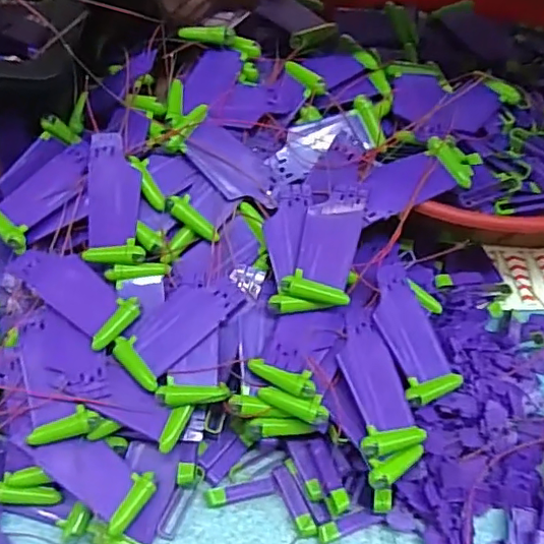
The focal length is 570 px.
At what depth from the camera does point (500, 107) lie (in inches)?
18.79

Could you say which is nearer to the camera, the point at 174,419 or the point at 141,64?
the point at 174,419

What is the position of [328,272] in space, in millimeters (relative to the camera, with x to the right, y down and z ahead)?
(36, 0, 377)

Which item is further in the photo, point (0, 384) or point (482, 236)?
point (482, 236)

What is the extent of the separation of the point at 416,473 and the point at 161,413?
16.6 centimetres

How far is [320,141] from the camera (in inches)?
16.45

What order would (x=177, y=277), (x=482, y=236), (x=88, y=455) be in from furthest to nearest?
(x=482, y=236), (x=177, y=277), (x=88, y=455)

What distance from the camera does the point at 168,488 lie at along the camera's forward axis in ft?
1.203

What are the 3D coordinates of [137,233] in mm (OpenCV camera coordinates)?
(-92, -26, 386)

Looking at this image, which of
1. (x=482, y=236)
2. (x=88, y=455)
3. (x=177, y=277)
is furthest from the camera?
(x=482, y=236)

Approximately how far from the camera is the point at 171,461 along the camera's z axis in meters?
0.373

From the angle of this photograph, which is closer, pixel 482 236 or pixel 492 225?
pixel 492 225

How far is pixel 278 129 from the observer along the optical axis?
0.422m

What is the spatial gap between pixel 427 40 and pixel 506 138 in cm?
13.8

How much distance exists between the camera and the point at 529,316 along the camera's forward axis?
474 mm

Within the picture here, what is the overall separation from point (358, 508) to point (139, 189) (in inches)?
9.94

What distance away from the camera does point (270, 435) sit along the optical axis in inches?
14.40

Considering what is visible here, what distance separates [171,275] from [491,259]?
0.270 m

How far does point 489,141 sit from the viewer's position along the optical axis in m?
0.470

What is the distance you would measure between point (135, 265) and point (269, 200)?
0.103 meters

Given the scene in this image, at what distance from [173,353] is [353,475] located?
140 millimetres

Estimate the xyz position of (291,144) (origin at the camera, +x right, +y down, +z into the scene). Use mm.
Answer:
(13, -91, 411)

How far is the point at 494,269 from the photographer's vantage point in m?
0.480
